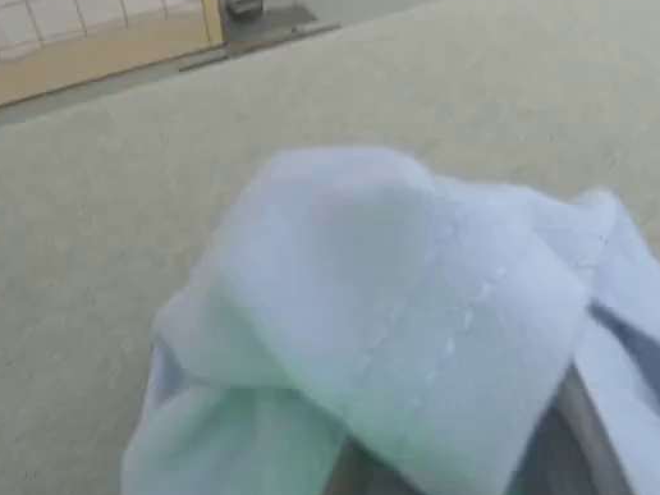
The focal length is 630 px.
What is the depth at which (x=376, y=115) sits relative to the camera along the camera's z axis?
332 millimetres

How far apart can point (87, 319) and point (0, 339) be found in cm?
2.9

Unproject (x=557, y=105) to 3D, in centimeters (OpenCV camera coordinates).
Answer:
(13.0, -8.3, 34.1)

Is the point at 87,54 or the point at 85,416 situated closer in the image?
the point at 85,416

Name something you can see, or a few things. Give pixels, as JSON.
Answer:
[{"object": "cloth", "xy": [406, 307]}]

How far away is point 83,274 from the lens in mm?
269

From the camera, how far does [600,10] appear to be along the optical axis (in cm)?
41.2

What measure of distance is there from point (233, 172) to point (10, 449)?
0.141 m

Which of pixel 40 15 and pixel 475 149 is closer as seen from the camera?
pixel 475 149

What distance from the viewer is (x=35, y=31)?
2.553 feet

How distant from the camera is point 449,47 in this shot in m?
0.375

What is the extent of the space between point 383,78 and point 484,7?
0.116 metres

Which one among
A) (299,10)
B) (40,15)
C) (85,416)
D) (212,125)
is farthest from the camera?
(299,10)

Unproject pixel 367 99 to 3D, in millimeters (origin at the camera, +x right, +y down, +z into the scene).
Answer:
(21, -82, 341)

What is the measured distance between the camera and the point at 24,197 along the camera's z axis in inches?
11.74

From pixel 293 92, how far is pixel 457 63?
0.330 feet

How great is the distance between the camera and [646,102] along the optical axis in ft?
1.134

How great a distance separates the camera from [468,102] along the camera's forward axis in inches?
13.41
